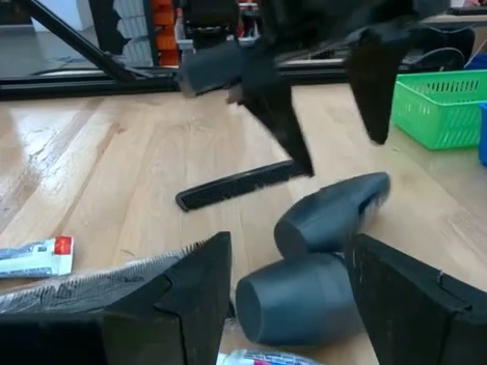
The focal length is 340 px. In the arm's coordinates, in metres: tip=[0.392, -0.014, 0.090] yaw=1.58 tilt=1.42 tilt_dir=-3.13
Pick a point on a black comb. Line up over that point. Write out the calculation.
Black comb: pixel (234, 186)
Where the gripper would land: below the picture
Gap right in the picture: about -0.030 m
Gap up in the picture: about 0.187 m
Picture right, in the arm's axes = (cos(yaw), sin(yaw)) = (cos(1.58), sin(1.58)) = (-0.009, 1.000)
Picture up, in the arm's axes = (-sin(yaw), cos(yaw)) = (-1.000, -0.009)
Move = gap right * picture right + gap up * picture up = -0.030 * (-0.009, 1.000) + 0.187 * (-1.000, -0.009) = (-0.187, -0.032) m
Goal = tip + move = (0.392, -0.014) + (-0.187, -0.032) = (0.205, -0.046) m
Length of the move = sqrt((-0.187)^2 + (-0.032)^2) = 0.190 m
Lined up already (within 0.02 m)? 0.190 >= 0.02, so no
